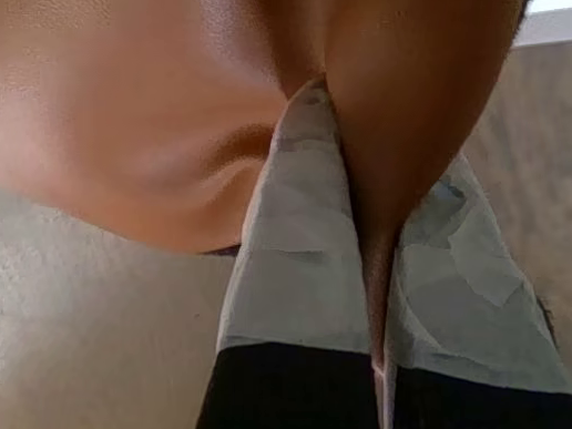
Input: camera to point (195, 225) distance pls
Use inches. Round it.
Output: Approximately 7 in.
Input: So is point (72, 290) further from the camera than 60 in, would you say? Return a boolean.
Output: False
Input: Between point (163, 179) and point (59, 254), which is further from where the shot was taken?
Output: Point (59, 254).
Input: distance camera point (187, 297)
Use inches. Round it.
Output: Approximately 21 in.
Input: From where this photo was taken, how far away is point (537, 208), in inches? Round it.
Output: Approximately 14 in.
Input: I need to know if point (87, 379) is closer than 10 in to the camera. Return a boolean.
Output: False
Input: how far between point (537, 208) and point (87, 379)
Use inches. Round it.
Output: Approximately 18 in.
